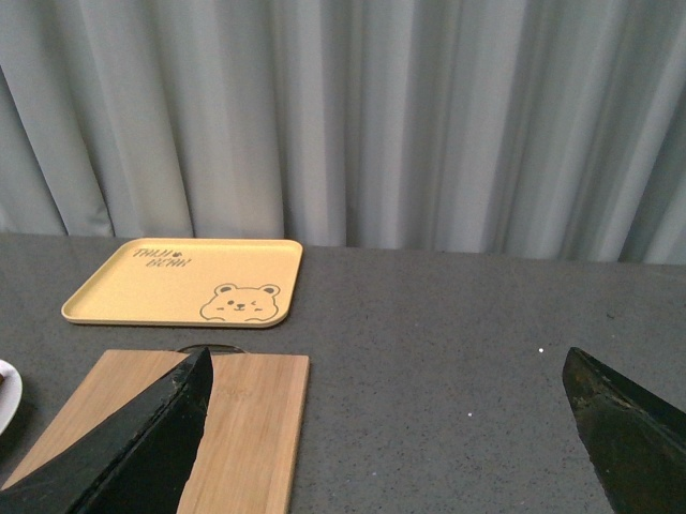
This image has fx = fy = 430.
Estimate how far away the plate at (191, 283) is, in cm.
65.2
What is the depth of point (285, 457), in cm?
36.5
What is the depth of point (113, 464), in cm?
6.5
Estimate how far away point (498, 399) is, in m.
0.451
